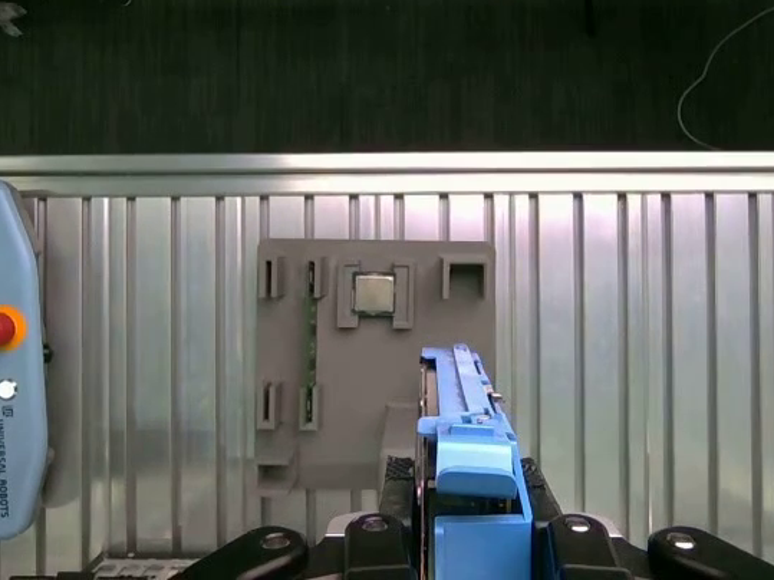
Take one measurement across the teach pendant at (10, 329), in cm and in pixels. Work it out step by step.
Physical span ≈ 28.6 cm
Opposite edges: (10, 185), (10, 539)
Span in the image = 539 - 185 = 354 px
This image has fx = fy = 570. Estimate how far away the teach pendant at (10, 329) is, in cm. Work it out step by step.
Distance = focal length * physical span / span in the image = 570 * 28.6 / 354 = 46.1 cm
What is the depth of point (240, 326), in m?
0.499
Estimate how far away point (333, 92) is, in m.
1.316
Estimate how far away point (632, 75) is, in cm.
133.1
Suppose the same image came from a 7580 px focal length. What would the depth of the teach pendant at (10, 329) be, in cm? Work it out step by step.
Distance = focal length * physical span / span in the image = 7580 * 28.6 / 354 = 612.4 cm
